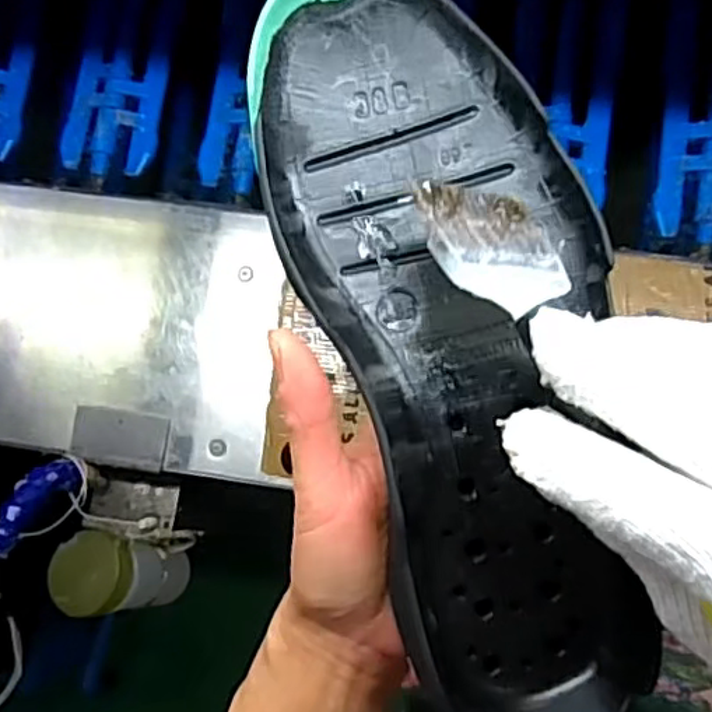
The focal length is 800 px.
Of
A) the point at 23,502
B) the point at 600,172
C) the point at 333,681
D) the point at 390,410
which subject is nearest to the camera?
the point at 390,410

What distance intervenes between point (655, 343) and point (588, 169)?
0.536 m

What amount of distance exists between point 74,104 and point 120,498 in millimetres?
388

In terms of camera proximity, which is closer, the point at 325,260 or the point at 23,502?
the point at 325,260

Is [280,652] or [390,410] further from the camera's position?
[280,652]

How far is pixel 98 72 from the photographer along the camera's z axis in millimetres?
802

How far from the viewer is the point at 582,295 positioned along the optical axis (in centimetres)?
26.8

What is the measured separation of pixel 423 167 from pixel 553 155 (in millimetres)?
44

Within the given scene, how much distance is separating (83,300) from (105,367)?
64 mm

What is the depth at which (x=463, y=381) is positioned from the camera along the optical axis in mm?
269

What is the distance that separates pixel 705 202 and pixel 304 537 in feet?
1.873

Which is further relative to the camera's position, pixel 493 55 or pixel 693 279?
pixel 693 279

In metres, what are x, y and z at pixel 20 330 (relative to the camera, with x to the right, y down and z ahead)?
(-0.302, -0.023, 0.733)

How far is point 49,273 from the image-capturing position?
2.401 feet

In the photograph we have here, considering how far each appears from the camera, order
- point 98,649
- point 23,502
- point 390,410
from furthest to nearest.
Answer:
point 98,649, point 23,502, point 390,410

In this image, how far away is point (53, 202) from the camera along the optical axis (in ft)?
2.428

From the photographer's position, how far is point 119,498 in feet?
2.508

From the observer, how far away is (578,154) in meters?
0.719

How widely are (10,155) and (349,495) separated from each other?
26.45 inches

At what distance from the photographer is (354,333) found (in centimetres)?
26.2

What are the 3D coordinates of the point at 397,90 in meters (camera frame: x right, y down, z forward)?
(0.014, -0.091, 0.272)

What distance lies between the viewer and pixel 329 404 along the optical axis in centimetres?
25.9

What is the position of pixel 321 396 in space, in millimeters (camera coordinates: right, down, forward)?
(-11, 13, 257)
